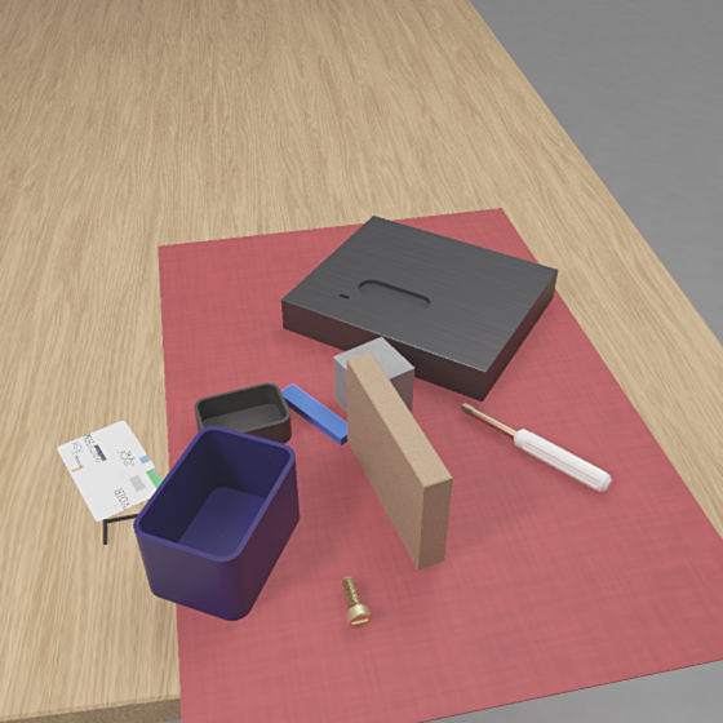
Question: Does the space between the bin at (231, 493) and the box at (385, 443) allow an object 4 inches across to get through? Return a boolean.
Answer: false

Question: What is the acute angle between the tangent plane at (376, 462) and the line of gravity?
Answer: 0°

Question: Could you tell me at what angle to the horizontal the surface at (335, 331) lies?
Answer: 90°

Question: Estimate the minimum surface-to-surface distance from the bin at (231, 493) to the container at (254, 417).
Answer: 1 inch

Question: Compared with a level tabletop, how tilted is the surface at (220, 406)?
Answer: 90°

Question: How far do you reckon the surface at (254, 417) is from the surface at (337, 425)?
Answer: 3 inches

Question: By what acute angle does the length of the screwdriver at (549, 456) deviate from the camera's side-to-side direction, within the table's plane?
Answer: 40°

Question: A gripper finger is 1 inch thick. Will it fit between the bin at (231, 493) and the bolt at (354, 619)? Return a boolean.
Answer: true

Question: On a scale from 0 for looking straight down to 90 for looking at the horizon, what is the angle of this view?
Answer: 50°

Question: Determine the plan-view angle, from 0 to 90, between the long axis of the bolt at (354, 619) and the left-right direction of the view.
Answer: 75°

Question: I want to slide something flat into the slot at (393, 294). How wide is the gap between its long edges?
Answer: 1 inch

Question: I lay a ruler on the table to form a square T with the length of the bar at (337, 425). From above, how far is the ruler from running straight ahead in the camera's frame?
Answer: 45°

